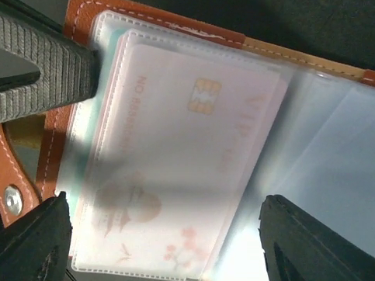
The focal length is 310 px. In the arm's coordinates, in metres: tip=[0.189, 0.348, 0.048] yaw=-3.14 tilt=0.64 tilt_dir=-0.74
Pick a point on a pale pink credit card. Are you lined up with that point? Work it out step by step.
Pale pink credit card: at (175, 159)
Going straight down, the gripper lands at: (181, 200)
Offset right in the image: about 0.000 m
Offset up in the image: about 0.015 m
Image right, in the arm's axes = (cos(yaw), sin(yaw)) = (cos(-3.14), sin(-3.14)) = (-1.000, -0.002)
Image up, in the arm's axes = (-sin(yaw), cos(yaw)) = (0.002, -1.000)
Move = offset right * image right + offset up * image up = 0.000 * (-1.000, -0.002) + 0.015 * (0.002, -1.000) = (0.000, -0.015) m
New position = tip + move = (0.189, 0.348) + (0.000, -0.015) = (0.189, 0.333) m
Distance to move = sqrt(0.000^2 + (-0.015)^2) = 0.015 m
Lined up (within 0.02 m)? 0.015 < 0.02, so yes
